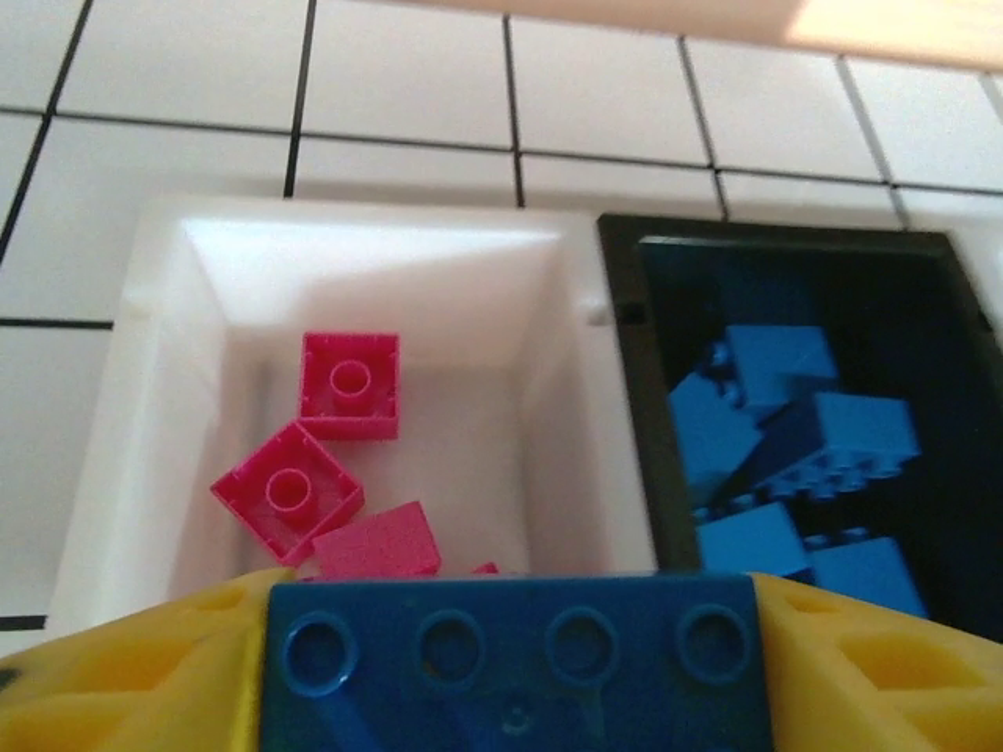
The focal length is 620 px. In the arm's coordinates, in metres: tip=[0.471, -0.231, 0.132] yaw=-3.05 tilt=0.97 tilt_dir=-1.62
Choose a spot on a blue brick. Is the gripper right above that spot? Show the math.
Blue brick: at (517, 650)
Going straight down, the gripper lands at: (507, 605)
Gap right in the picture ≈ -0.004 m
Gap up in the picture ≈ -0.009 m
Picture right, in the arm's axes = (cos(yaw), sin(yaw)) = (cos(-3.05), sin(-3.05)) = (-0.996, -0.091)
Picture up, in the arm's axes = (-sin(yaw), cos(yaw)) = (0.091, -0.996)
Move = gap right × picture right + gap up × picture up = -0.004 × (-0.996, -0.091) + (-0.009) × (0.091, -0.996) = (0.003, 0.009) m
Goal = tip + move = (0.471, -0.231) + (0.003, 0.009) = (0.474, -0.222) m
Length of the move = √(0.003² + 0.009²) = 0.009 m
Lined up (within 0.02 m)? 0.009 < 0.02, so yes
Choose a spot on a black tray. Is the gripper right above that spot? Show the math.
Black tray: at (784, 243)
Going straight down, the gripper lands at: (507, 605)
Gap right in the picture ≈ 0.090 m
Gap up in the picture ≈ 0.110 m
Picture right, in the arm's axes = (cos(yaw), sin(yaw)) = (cos(-3.05), sin(-3.05)) = (-0.996, -0.091)
Picture up, in the arm's axes = (-sin(yaw), cos(yaw)) = (0.091, -0.996)
Move = gap right × picture right + gap up × picture up = 0.090 × (-0.996, -0.091) + 0.110 × (0.091, -0.996) = (-0.080, -0.118) m
Goal = tip + move = (0.471, -0.231) + (-0.080, -0.118) = (0.391, -0.349) m
Length of the move = √((-0.080)² + (-0.118)²) = 0.143 m
Lined up (within 0.02 m)? 0.143 ≥ 0.02, so no
